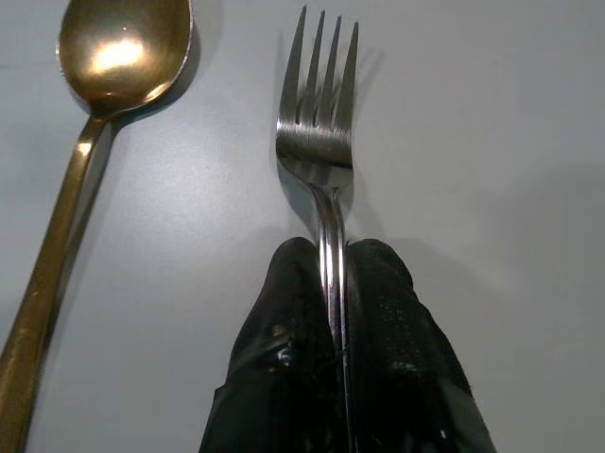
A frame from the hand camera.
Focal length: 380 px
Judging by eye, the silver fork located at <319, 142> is 11.3cm from the camera.
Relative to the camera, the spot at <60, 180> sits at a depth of 10.7cm.
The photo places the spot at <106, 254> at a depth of 10.4cm.
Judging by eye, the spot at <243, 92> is 11.8cm from the camera.
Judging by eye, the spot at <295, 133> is 11.4cm from the camera.
